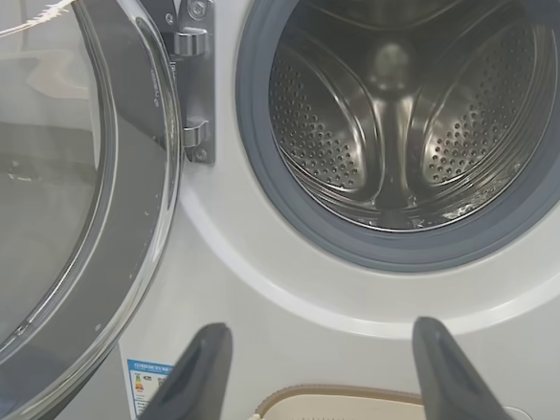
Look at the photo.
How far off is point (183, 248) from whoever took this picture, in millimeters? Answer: 475mm
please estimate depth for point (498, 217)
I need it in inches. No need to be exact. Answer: 18in
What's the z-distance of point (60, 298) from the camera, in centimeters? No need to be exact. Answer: 30cm
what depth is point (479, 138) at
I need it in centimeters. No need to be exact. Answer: 45cm
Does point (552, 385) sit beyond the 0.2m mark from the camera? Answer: yep
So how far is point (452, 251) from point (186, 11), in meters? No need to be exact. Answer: 0.32m
